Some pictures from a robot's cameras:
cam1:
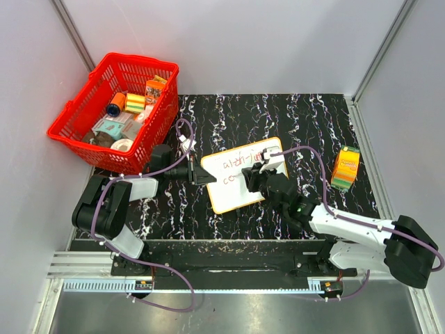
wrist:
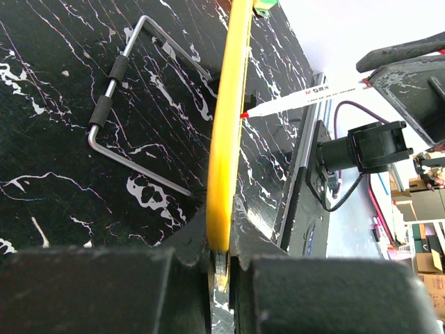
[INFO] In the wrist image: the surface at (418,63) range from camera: 15.7cm
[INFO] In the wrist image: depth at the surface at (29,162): 16.8cm
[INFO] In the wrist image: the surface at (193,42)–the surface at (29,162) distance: 23.3cm
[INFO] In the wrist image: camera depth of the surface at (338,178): 61.1cm
